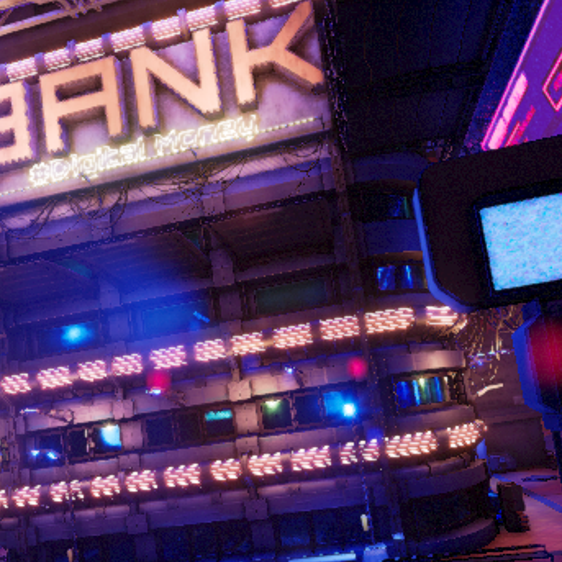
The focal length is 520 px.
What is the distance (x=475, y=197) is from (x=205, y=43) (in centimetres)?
2133

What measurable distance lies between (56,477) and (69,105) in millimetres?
15325

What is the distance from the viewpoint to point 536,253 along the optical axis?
3.13 metres

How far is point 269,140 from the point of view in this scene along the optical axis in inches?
855

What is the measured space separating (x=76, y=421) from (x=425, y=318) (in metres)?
14.8

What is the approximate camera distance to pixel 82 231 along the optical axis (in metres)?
23.3

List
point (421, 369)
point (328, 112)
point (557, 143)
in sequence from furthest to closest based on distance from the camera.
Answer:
point (328, 112) → point (421, 369) → point (557, 143)

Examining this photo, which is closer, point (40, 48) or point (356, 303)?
point (356, 303)

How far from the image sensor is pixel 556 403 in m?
2.85

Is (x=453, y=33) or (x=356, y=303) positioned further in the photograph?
(x=356, y=303)

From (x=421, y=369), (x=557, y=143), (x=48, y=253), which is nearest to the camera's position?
(x=557, y=143)

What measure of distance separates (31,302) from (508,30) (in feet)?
64.4

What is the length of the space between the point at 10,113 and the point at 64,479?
51.9ft

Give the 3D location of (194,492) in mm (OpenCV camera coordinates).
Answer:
(-3508, 8579, 19934)

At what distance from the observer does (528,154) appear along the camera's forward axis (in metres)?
3.23

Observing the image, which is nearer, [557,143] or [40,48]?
[557,143]

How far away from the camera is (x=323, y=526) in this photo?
19349 millimetres

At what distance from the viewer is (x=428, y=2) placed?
14.7 meters

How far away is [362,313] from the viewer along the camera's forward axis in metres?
19.7

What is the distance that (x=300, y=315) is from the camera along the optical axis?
68.5 ft

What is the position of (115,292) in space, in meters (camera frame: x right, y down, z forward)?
(-6.98, 0.64, 22.25)

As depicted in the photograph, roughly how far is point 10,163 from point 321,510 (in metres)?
19.0

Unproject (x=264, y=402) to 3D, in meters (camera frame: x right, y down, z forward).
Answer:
(-0.67, 5.05, 20.86)
